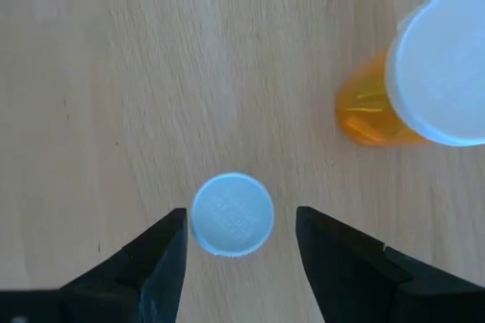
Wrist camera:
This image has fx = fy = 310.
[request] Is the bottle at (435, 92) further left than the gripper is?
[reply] nope
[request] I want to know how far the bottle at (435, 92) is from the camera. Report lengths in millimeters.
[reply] ~83 millimetres
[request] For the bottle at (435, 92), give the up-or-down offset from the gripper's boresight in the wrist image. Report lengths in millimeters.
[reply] 46 millimetres up
